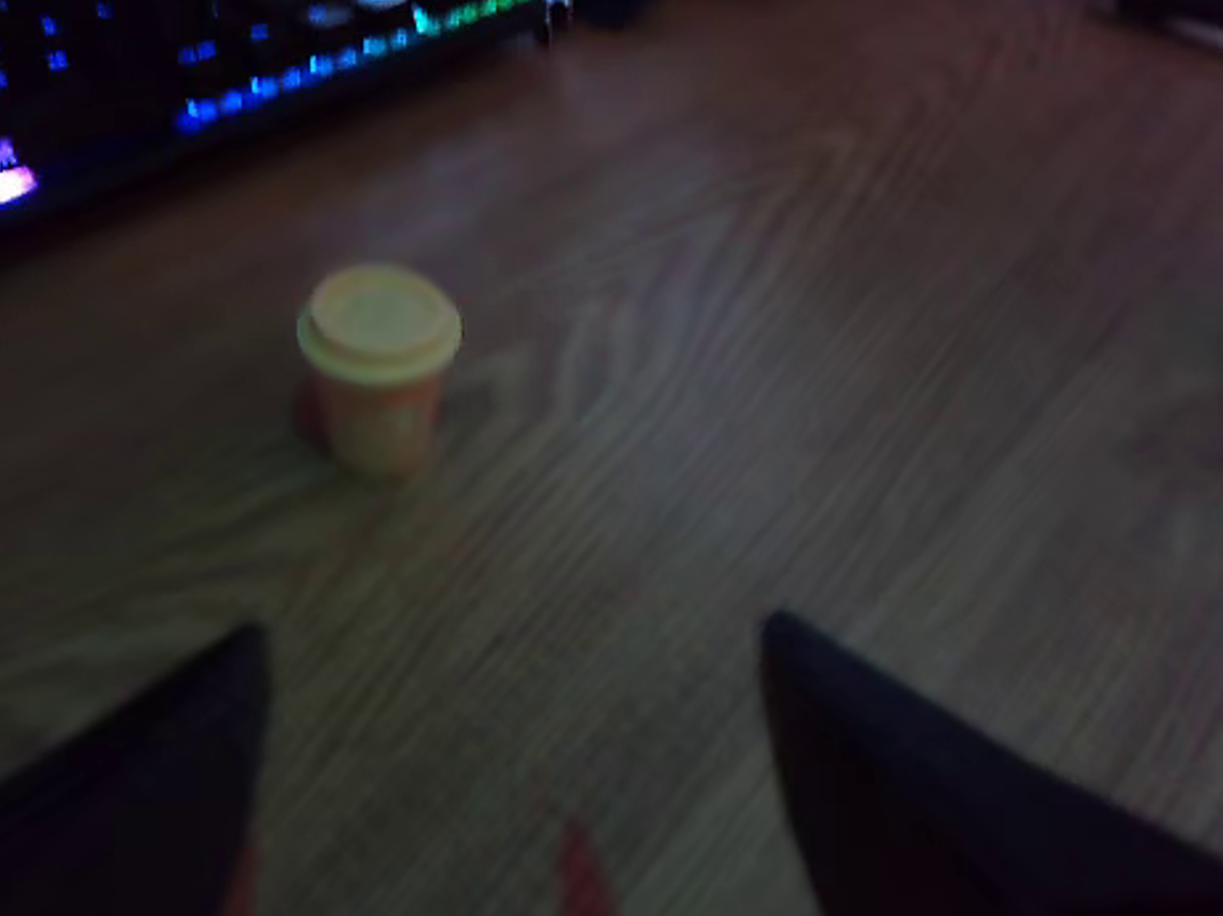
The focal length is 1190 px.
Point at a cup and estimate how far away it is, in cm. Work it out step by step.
Position in the image: (380, 333)
Edge pixels: (342, 462), (398, 266)
Apparent size = √((398 − 342)² + (462 − 266)²) = 204 px
Physical size ≈ 4.8 cm
Distance from the camera = focal length × physical size / apparent size = 1190 × 4.8 / 204 = 28.0 cm
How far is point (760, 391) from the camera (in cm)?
31.3
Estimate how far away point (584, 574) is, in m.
0.26
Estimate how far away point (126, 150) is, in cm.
34.3
